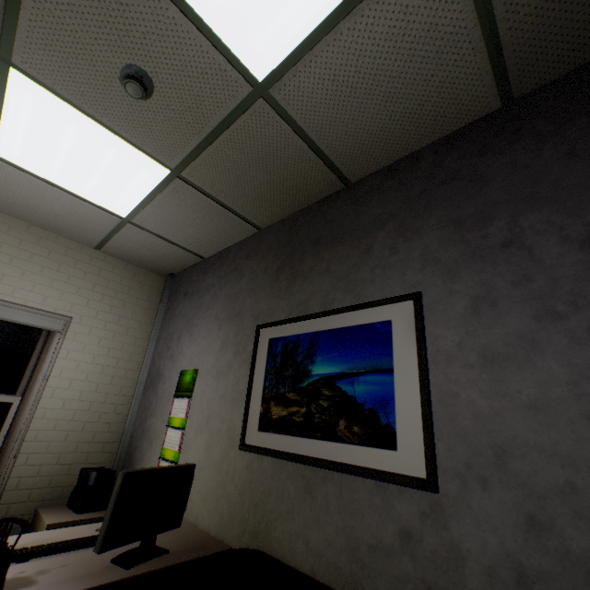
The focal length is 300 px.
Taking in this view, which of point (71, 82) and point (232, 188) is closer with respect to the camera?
point (71, 82)

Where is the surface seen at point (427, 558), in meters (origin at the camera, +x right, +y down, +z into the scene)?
(0.52, 1.04, 1.16)

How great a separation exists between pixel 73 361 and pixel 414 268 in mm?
3544

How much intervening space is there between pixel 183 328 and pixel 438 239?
2695 millimetres

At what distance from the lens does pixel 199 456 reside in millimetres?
2318

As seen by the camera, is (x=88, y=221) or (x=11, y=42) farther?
(x=88, y=221)

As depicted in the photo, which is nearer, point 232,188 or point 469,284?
point 469,284

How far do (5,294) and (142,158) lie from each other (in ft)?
6.97

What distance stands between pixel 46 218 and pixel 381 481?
148 inches

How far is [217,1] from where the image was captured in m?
1.31

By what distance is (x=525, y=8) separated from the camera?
1.24 metres

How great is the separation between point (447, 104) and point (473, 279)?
3.30 feet

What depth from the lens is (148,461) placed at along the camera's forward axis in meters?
2.80

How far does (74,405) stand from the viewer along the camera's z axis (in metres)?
3.12

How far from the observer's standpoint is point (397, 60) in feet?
4.78

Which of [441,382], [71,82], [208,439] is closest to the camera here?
[441,382]

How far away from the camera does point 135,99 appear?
5.49 ft

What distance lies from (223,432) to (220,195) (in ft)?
6.21

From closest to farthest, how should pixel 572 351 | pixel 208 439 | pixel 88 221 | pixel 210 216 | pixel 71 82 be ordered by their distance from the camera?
pixel 572 351, pixel 71 82, pixel 208 439, pixel 210 216, pixel 88 221

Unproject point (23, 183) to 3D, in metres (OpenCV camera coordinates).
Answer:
(-2.35, -0.96, 2.56)

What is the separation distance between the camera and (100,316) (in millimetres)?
3473

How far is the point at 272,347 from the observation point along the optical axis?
7.14 ft

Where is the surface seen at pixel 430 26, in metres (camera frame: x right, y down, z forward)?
(0.61, -1.21, 1.32)
